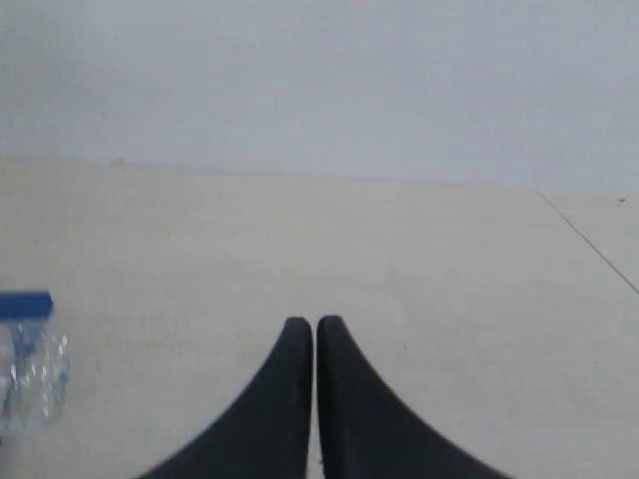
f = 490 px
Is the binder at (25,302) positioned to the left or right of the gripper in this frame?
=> left
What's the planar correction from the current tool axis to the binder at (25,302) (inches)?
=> left 9.4, down 5.4
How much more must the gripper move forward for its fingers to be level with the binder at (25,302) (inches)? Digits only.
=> 10.3
